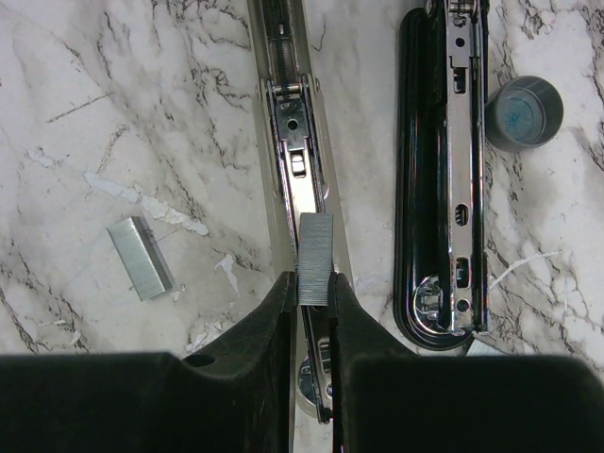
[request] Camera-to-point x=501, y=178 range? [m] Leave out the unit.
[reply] 0.191
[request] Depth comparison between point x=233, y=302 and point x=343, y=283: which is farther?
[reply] point x=233, y=302
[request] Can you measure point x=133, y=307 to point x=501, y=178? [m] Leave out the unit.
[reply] 0.184
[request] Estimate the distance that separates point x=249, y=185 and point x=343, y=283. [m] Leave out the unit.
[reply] 0.085
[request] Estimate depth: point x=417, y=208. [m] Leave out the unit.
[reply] 0.178
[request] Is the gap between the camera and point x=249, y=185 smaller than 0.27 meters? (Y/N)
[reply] Y
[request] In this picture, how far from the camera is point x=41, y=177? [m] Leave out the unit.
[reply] 0.193
